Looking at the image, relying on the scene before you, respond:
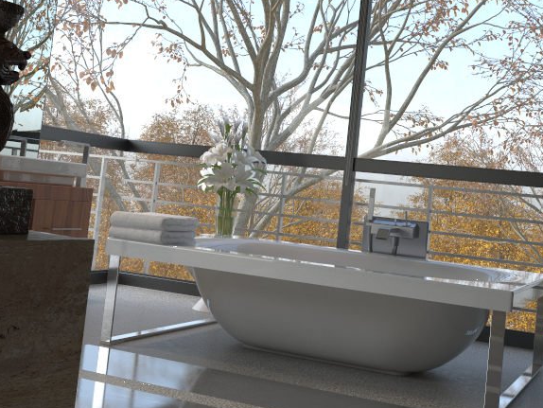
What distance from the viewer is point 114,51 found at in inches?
603

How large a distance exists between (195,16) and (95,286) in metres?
3.70

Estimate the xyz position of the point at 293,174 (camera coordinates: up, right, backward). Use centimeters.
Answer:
(33, 25, -947)

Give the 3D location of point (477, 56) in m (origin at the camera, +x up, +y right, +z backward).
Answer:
(1.27, 1.78, -7.07)

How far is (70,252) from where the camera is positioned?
1.36 meters

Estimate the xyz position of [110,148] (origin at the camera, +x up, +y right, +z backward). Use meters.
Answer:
(0.42, -1.18, -6.26)

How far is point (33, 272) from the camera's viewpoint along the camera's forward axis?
1.29 m

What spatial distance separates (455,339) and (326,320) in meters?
0.59

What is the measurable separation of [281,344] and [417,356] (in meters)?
0.68

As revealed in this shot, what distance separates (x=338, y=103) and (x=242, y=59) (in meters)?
1.23

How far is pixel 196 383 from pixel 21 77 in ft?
8.78

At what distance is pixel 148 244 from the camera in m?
4.05

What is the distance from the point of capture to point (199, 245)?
15.2ft

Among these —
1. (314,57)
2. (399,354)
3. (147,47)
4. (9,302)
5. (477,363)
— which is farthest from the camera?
(314,57)

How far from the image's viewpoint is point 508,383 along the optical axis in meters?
4.04

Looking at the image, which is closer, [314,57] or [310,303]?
[310,303]

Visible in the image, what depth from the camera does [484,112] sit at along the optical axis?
691 cm

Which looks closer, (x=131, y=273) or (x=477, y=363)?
(x=477, y=363)

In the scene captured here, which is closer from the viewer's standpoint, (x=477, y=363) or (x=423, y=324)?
(x=423, y=324)

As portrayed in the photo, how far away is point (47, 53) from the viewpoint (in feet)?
18.1

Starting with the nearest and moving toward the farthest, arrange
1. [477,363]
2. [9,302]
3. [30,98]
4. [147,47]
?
1. [9,302]
2. [477,363]
3. [30,98]
4. [147,47]

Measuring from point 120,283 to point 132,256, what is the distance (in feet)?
7.90

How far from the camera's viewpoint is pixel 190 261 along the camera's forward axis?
3945mm
